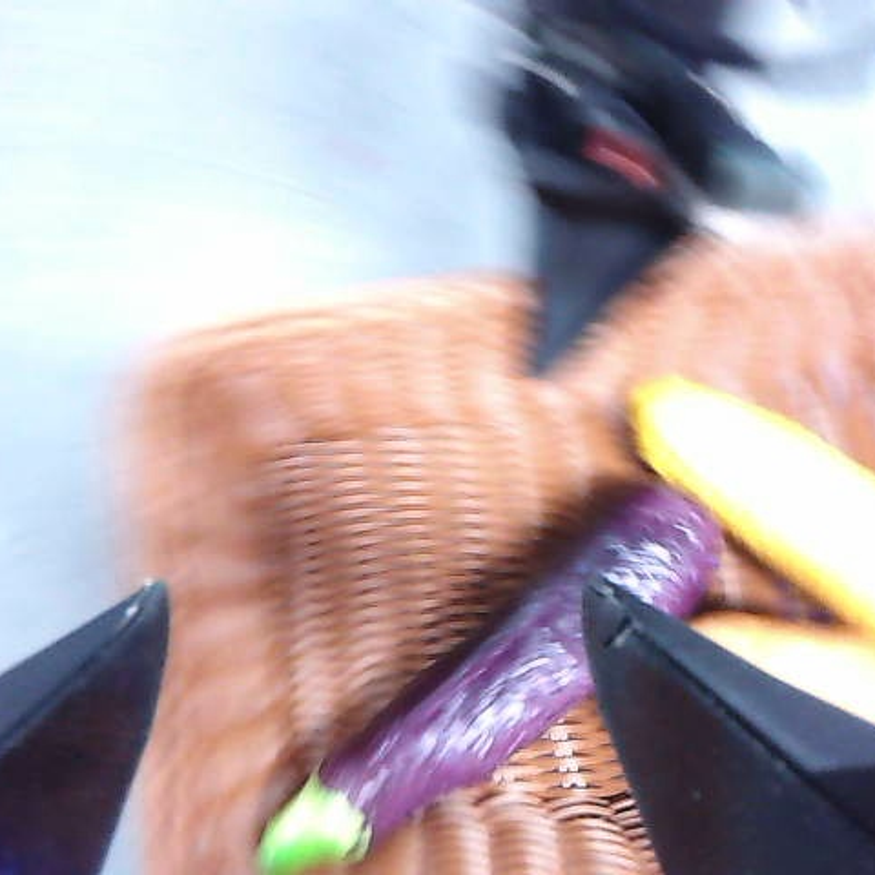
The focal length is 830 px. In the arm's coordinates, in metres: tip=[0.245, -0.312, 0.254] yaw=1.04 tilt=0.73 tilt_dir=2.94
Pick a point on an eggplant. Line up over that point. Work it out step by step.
Eggplant: pixel (527, 677)
Spot straight below the gripper: (492, 659)
Gap right in the image ≈ 0.010 m
Gap up in the image ≈ -0.006 m
Image right, in the arm's axes = (cos(yaw), sin(yaw)) = (cos(1.04), sin(1.04)) = (0.506, 0.862)
Image up, in the arm's axes = (-sin(yaw), cos(yaw)) = (-0.862, 0.506)
Move = gap right · image right + gap up · image up = 0.010 · (0.506, 0.862) + (-0.006) · (-0.862, 0.506) = (0.010, 0.006) m
Goal = tip + move = (0.245, -0.312) + (0.010, 0.006) = (0.255, -0.306) m
Distance to move = √(0.010² + 0.006²) = 0.012 m
Lined up already (within 0.02 m)? 0.012 < 0.02, so yes
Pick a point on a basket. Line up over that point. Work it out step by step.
Basket: pixel (329, 474)
Spot straight below the gripper: (492, 659)
Gap right in the image ≈ -0.053 m
Gap up in the image ≈ 0.063 m
Image right, in the arm's axes = (cos(yaw), sin(yaw)) = (cos(1.04), sin(1.04)) = (0.506, 0.862)
Image up, in the arm's axes = (-sin(yaw), cos(yaw)) = (-0.862, 0.506)
Move = gap right · image right + gap up · image up = -0.053 · (0.506, 0.862) + 0.063 · (-0.862, 0.506) = (-0.081, -0.014) m
Goal = tip + move = (0.245, -0.312) + (-0.081, -0.014) = (0.164, -0.326) m
Distance to move = √((-0.081)² + (-0.014)²) = 0.082 m
Lined up already (within 0.02 m)? 0.082 ≥ 0.02, so no
